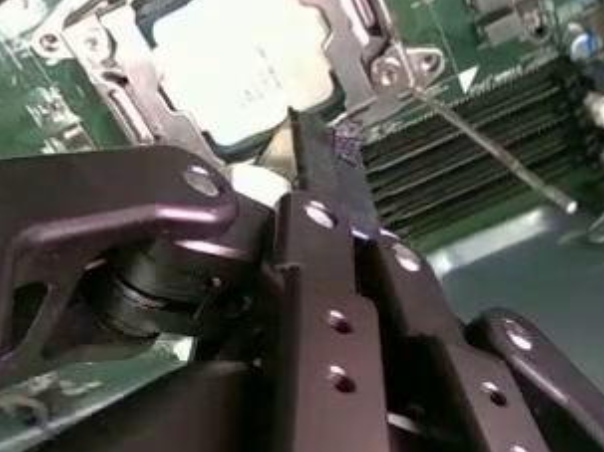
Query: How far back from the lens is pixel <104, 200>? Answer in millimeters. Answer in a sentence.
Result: The distance between the lens and pixel <104, 200> is 96mm.
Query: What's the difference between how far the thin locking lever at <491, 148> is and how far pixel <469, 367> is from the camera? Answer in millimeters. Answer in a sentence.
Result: Relative to the camera, the thin locking lever at <491, 148> is deeper than pixel <469, 367> by 147mm.
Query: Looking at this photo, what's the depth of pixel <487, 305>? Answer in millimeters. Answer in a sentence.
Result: Looking through the camera, pixel <487, 305> is about 247mm away.
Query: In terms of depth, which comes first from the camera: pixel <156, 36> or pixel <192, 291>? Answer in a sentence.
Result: Of pixel <192, 291> and pixel <156, 36>, the one nearer the lens is pixel <192, 291>.
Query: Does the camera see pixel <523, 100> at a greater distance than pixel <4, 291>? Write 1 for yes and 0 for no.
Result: 1
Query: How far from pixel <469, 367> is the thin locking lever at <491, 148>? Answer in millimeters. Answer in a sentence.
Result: The direct distance between the thin locking lever at <491, 148> and pixel <469, 367> works out to 157mm.
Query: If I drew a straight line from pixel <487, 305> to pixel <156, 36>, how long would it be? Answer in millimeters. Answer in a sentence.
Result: The 3D distance between pixel <487, 305> and pixel <156, 36> comes to 127mm.
